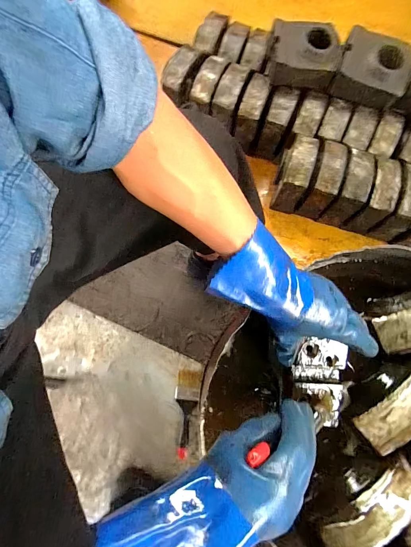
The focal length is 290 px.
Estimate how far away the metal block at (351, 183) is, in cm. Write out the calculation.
Edge pixels: (368, 154), (335, 226)
Real size ≈ 22.9 cm
Size in the image = √((368 - 335)² + (226 - 154)²) = 79 px
Distance = focal length × real size / size in the image = 290 × 22.9 / 79 = 84.1 cm
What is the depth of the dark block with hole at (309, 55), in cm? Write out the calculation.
Edge pixels: (267, 55), (341, 55)
Real size ≈ 20.8 cm
Size in the image = 341 - 267 = 74 px
Distance = focal length × real size / size in the image = 290 × 20.8 / 74 = 81.5 cm
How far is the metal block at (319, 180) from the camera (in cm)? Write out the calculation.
Edge pixels: (341, 143), (310, 218)
Real size ≈ 23.6 cm
Size in the image = √((341 - 310)² + (218 - 143)²) = 81 px
Distance = focal length × real size / size in the image = 290 × 23.6 / 81 = 84.5 cm
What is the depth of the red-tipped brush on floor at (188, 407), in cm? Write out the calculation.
Edge pixels: (189, 369), (180, 459)
Real size ≈ 22.9 cm
Size in the image = √((189 - 180)² + (459 - 369)²) = 90 px
Distance = focal length × real size / size in the image = 290 × 22.9 / 90 = 73.8 cm
